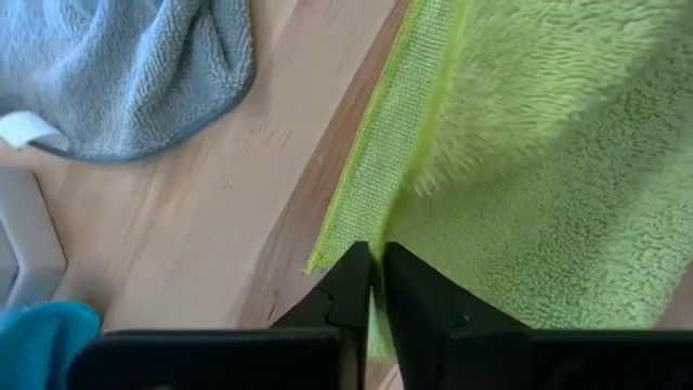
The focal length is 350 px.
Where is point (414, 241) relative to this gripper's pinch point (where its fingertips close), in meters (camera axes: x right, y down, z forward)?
(0.019, 0.000, 0.048)

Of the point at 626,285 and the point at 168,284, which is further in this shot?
the point at 168,284

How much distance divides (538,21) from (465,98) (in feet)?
0.131

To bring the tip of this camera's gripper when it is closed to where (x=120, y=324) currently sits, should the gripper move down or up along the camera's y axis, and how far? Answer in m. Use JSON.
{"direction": "down", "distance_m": 0.058}

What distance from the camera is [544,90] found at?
0.445 feet

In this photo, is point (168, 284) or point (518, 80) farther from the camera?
point (168, 284)

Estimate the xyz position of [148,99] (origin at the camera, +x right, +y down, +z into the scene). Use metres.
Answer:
(-0.099, -0.049, 0.172)

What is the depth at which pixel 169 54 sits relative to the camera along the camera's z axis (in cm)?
16.5

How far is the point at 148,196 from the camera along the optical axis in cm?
19.9

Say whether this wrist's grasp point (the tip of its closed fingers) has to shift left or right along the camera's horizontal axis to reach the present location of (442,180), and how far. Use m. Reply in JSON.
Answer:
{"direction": "right", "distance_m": 0.030}

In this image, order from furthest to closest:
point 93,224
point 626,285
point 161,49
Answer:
1. point 93,224
2. point 161,49
3. point 626,285

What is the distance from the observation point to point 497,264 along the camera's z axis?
14.9cm

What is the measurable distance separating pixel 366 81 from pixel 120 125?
5.26 inches

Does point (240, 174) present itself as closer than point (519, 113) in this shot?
No

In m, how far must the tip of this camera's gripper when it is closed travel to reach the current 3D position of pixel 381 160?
0.060

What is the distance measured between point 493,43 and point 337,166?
0.277ft

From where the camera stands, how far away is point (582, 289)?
14.0 centimetres

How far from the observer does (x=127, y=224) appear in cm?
20.5

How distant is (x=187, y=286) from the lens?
0.197 meters

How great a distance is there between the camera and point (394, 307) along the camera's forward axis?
0.290 feet

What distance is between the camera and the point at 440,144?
0.487ft

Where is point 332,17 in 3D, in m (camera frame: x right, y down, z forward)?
(-0.008, -0.085, 0.165)

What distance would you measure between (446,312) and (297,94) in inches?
5.42

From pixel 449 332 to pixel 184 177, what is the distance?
0.176 meters

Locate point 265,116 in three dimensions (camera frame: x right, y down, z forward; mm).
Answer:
(-42, -41, 178)

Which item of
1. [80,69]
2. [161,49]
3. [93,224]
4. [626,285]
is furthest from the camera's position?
[93,224]

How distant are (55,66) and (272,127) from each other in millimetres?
138
